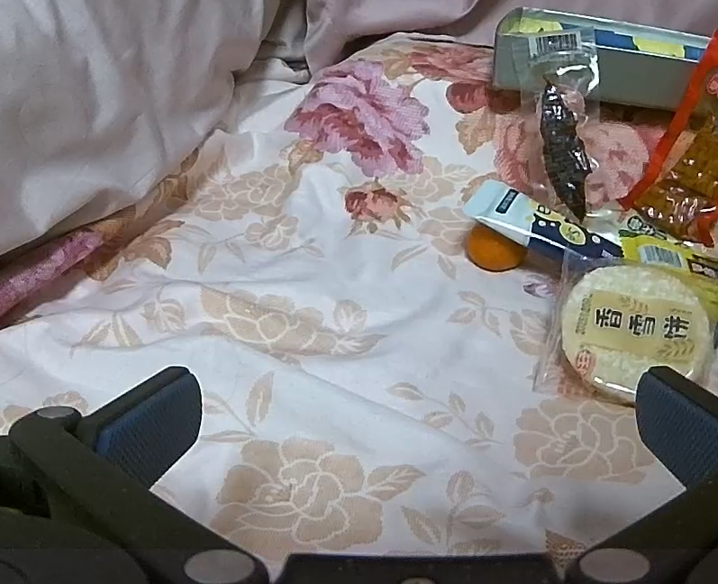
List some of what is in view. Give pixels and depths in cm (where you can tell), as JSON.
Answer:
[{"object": "flowered bedsheet", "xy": [267, 311], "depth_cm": 31.7}, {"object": "clear packet", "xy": [561, 140]}]

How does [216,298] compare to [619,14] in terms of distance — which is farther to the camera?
[619,14]

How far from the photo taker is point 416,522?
0.740 feet

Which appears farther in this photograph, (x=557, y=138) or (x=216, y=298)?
(x=557, y=138)

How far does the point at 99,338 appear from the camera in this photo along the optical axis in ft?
0.91

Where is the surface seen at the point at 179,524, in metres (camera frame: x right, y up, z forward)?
(-0.021, -0.027, 0.072)

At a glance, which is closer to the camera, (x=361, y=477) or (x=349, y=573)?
(x=349, y=573)

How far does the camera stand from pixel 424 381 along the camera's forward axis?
29.0 centimetres

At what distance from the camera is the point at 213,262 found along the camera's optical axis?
0.36 meters

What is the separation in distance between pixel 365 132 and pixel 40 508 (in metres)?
0.40

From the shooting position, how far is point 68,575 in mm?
59

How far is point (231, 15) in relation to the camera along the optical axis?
0.45m

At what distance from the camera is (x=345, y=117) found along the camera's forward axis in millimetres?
459

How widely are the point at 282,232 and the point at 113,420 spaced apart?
0.30 m

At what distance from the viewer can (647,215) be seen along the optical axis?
388 mm

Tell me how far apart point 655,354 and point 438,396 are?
0.10m

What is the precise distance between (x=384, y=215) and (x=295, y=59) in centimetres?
23.6

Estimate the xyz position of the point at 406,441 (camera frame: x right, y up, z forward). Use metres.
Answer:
(0.017, -0.056, 0.249)
